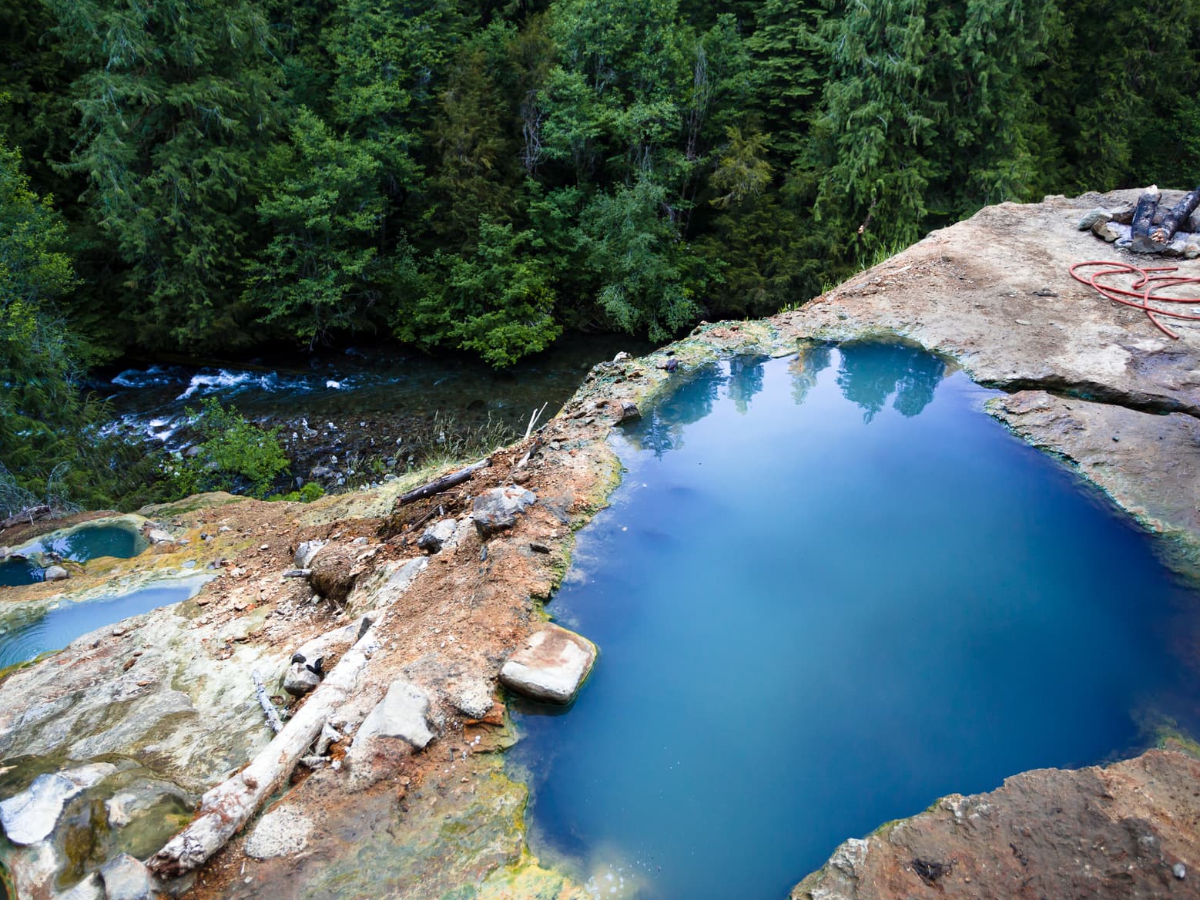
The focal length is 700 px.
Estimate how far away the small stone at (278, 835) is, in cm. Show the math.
Endpoints: (251, 832), (311, 832)
True size ≈ 29.0 cm
Size in pixels = 311 - 251 = 60 px
Distance from the camera = focal length * true size / size in pixels = 700 * 29.0 / 60 = 338.3 cm
